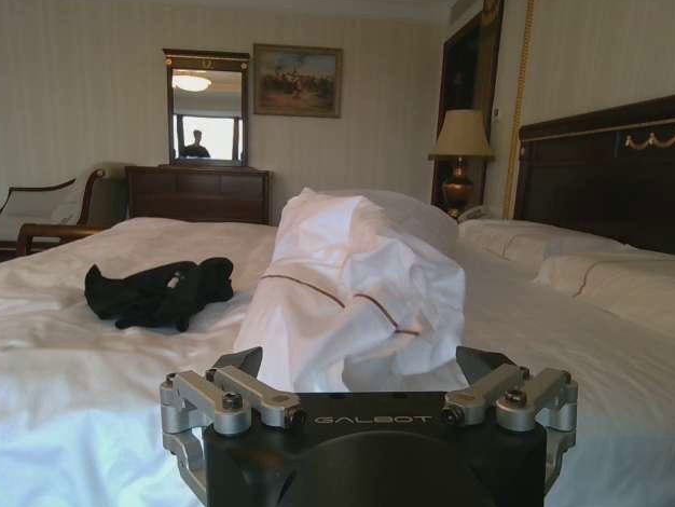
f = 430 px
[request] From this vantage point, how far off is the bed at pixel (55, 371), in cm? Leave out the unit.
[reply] 56.9
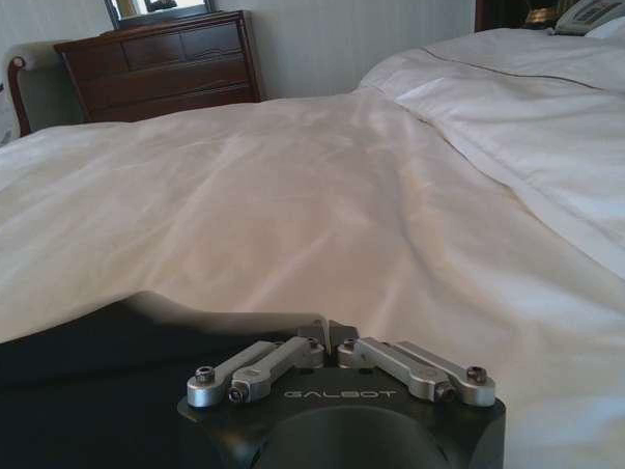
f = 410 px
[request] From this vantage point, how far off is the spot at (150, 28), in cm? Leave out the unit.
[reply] 241.5
